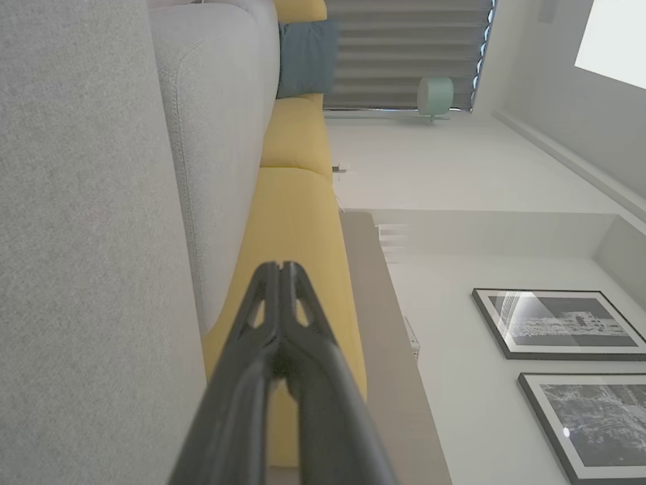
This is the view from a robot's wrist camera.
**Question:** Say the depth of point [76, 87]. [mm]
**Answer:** 213

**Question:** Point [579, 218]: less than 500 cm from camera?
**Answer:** yes

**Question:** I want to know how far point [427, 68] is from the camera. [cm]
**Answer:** 364.4

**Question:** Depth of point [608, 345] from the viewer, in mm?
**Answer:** 1768

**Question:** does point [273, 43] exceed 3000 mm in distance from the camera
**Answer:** no

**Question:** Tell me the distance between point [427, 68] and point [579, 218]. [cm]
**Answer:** 201.7

